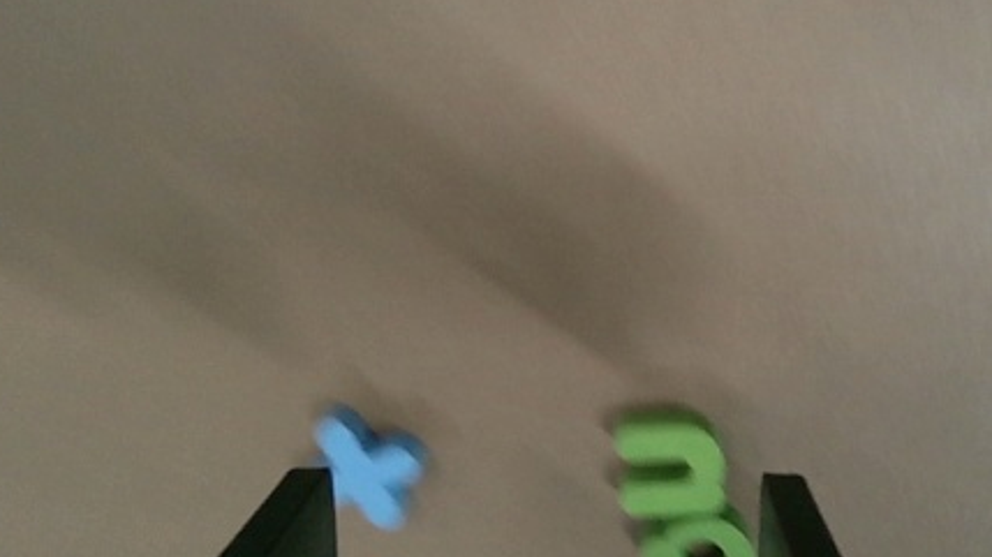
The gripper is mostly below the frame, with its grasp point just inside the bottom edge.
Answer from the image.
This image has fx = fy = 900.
Input: Relative to the gripper, how far over to the left or right is the green letter at (667, 498)?
a) right: 26 millimeters
b) left: 26 millimeters
Output: a
Input: distance camera the green letter at (667, 498)
a) 87 millimeters
b) 209 millimeters
c) 135 millimeters
d) 56 millimeters
Output: b
